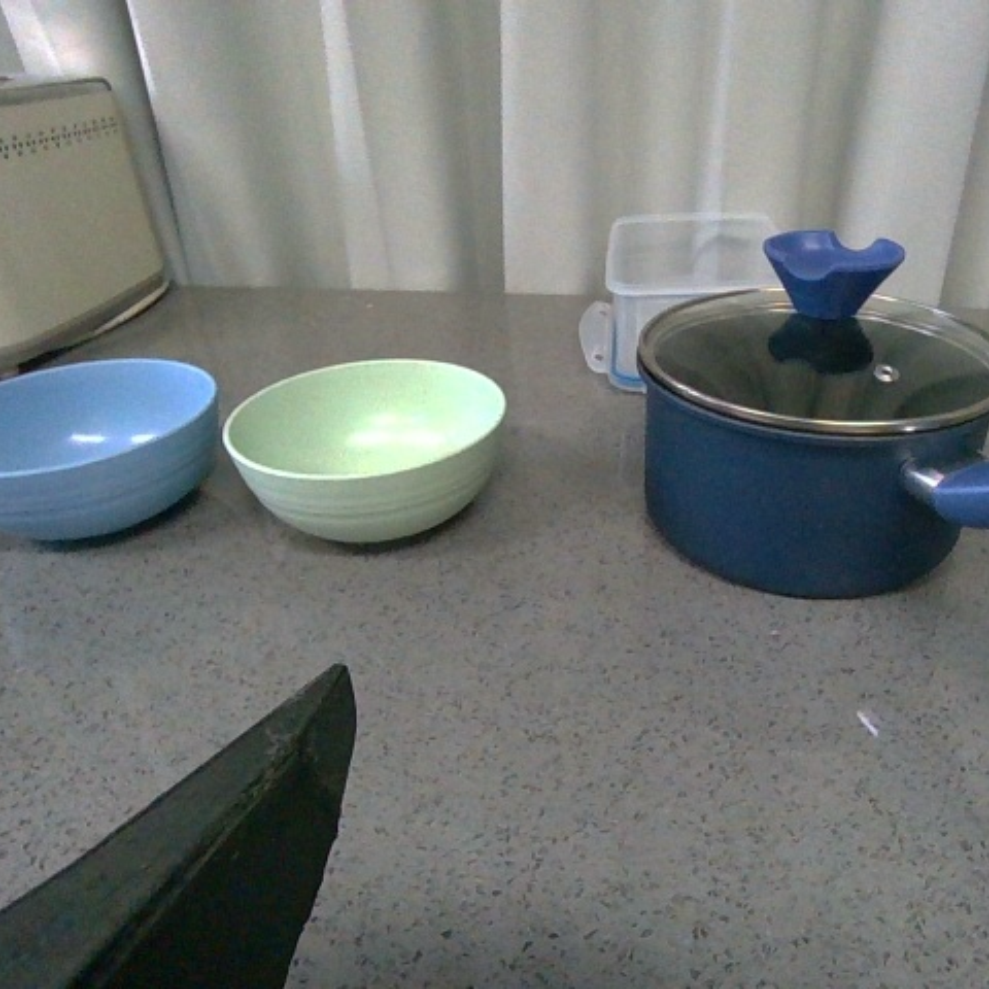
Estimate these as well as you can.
Prompt: How far from the camera would you say the green bowl at (365,452) is? [millimetres]
Response: 451 mm

Prompt: What's the range from the camera to the blue bowl at (108,458)? [millimetres]
Response: 361 mm

Prompt: Do we move right or left to line up with the blue bowl at (108,458)?
Response: left

Prompt: For the next grasp on the green bowl at (365,452), shift left or shift right?
Response: left

